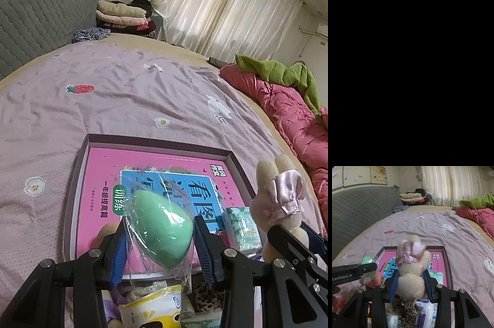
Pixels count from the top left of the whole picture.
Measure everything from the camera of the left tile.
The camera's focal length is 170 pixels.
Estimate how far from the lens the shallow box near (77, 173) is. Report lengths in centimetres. 21.7cm
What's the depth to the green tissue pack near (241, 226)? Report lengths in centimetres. 22.1cm
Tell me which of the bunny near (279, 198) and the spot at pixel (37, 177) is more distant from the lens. The spot at pixel (37, 177)
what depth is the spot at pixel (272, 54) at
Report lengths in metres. 2.096m
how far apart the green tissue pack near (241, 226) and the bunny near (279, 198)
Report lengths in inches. 4.9in
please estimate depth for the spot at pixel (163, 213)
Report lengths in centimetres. 9.9cm
